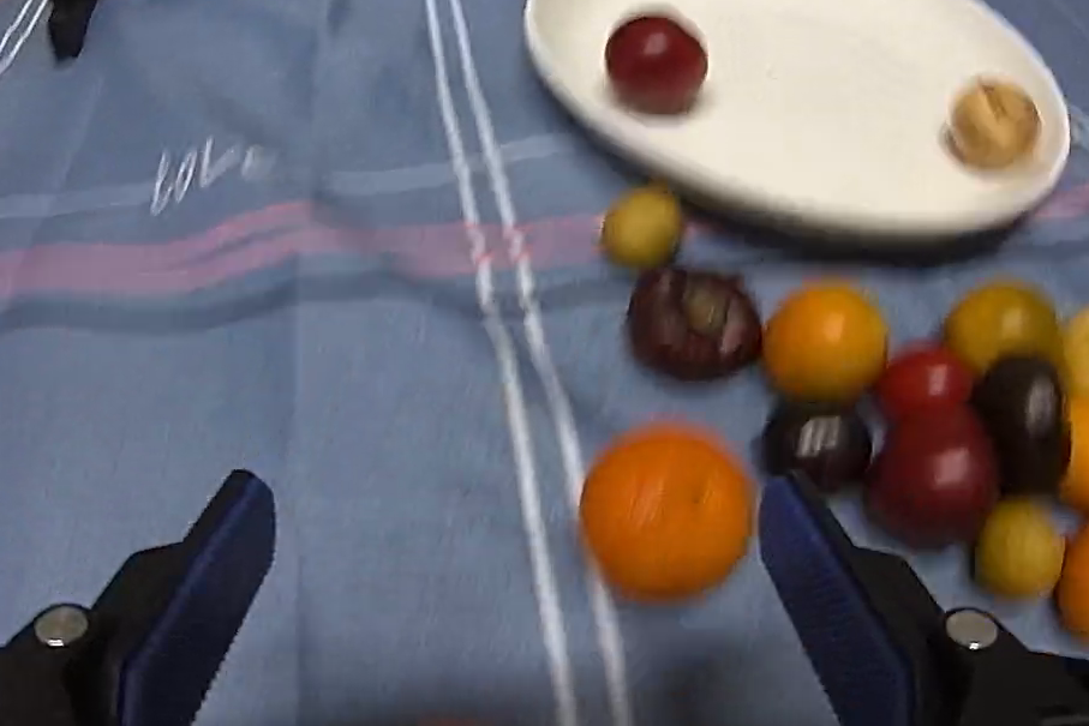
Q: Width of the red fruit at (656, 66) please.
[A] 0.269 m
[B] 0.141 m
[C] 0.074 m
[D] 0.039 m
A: [D] 0.039 m
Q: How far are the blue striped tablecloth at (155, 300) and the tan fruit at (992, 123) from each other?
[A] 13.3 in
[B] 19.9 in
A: [A] 13.3 in
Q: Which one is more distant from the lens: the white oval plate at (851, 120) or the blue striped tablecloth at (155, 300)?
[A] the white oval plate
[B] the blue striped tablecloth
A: [A] the white oval plate
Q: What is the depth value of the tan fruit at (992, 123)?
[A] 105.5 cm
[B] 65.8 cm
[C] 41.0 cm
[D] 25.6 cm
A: [D] 25.6 cm
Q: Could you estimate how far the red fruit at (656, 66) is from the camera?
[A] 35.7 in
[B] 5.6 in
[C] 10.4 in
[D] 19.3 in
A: [C] 10.4 in
